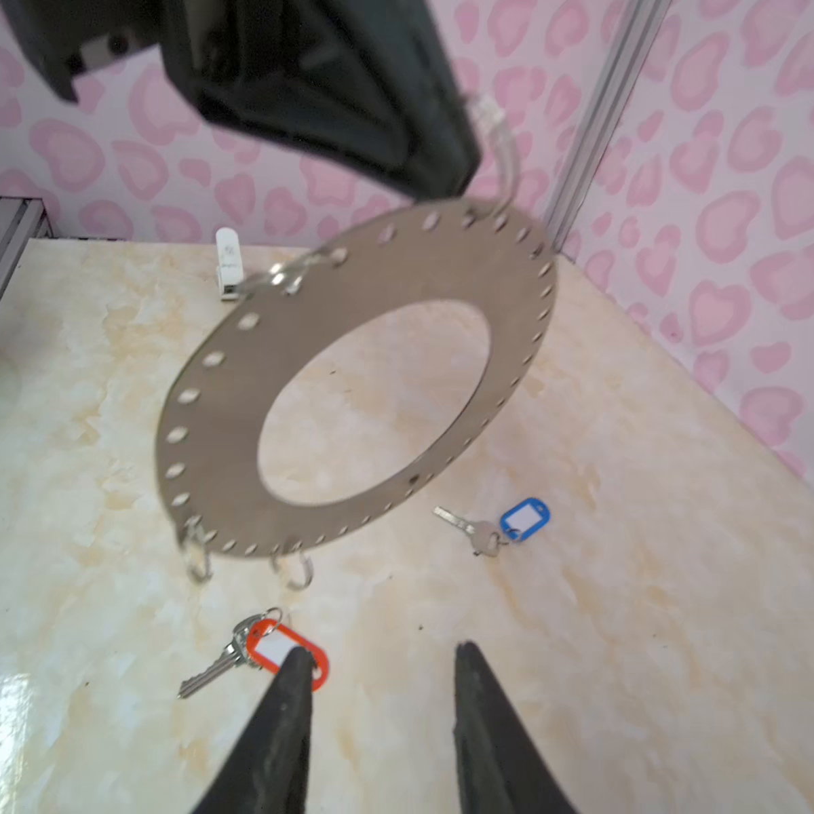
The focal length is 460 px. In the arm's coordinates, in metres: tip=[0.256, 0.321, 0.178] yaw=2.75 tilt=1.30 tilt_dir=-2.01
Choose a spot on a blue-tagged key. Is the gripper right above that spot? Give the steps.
Blue-tagged key: pixel (524, 518)
Going straight down, the gripper lands: below the image
Gap right in the image ≈ 0.138 m
Gap up in the image ≈ 0.164 m
Image right, in the arm's axes = (cos(yaw), sin(yaw)) = (cos(2.75), sin(2.75)) = (-0.924, 0.382)
Image up, in the arm's axes = (-sin(yaw), cos(yaw)) = (-0.382, -0.924)
Move = gap right * image right + gap up * image up = 0.138 * (-0.924, 0.382) + 0.164 * (-0.382, -0.924) = (-0.190, -0.099) m
Goal = tip + move = (0.256, 0.321) + (-0.190, -0.099) = (0.066, 0.222) m
Length of the move = sqrt((-0.190)^2 + (-0.099)^2) = 0.214 m
Lined up (within 0.02 m)? 0.214 >= 0.02, so no
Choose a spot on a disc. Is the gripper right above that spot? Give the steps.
Disc: pixel (429, 252)
Going straight down, the gripper lands: below the image
Gap right in the image ≈ 0.003 m
Gap up in the image ≈ 0.064 m
Image right, in the arm's axes = (cos(yaw), sin(yaw)) = (cos(2.75), sin(2.75)) = (-0.924, 0.382)
Image up, in the arm's axes = (-sin(yaw), cos(yaw)) = (-0.382, -0.924)
Move = gap right * image right + gap up * image up = 0.003 * (-0.924, 0.382) + 0.064 * (-0.382, -0.924) = (-0.027, -0.058) m
Goal = tip + move = (0.256, 0.321) + (-0.027, -0.058) = (0.229, 0.263) m
Length of the move = sqrt((-0.027)^2 + (-0.058)^2) = 0.064 m
Lined up (within 0.02 m)? 0.064 >= 0.02, so no
